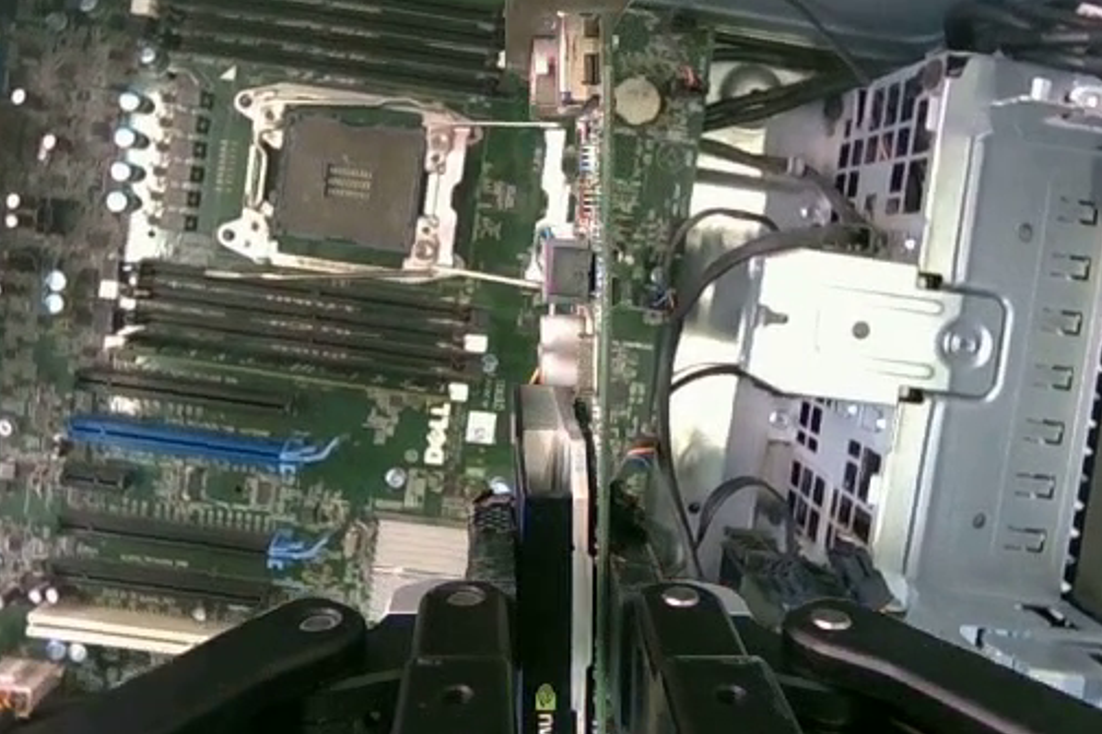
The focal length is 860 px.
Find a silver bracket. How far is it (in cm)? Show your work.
Pixel: (851, 326)
Endpoints: (758, 315), (1000, 350)
Apparent size = √((1000 - 758)² + (350 - 315)²) = 245 px
Physical size ≈ 8.5 cm
Depth = focal length · physical size / apparent size = 860 · 8.5 / 245 = 29.8 cm
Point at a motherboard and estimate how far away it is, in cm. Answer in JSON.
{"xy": [283, 241], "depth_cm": 35.9}
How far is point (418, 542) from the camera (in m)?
0.36
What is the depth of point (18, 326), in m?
0.36
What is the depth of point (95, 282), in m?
0.36
